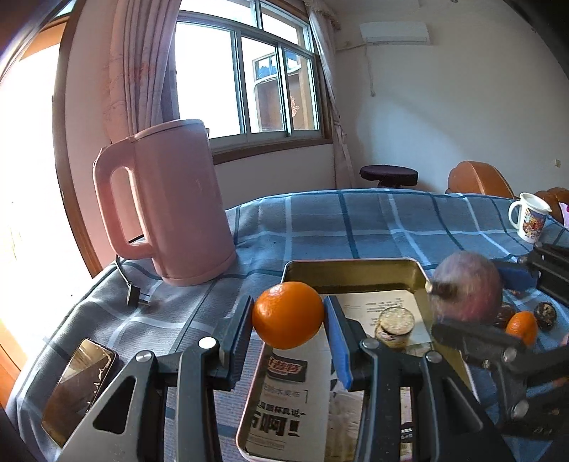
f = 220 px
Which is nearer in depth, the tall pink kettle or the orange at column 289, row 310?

the orange

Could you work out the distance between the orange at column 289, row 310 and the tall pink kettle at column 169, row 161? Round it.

24 cm

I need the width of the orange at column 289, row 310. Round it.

4 cm

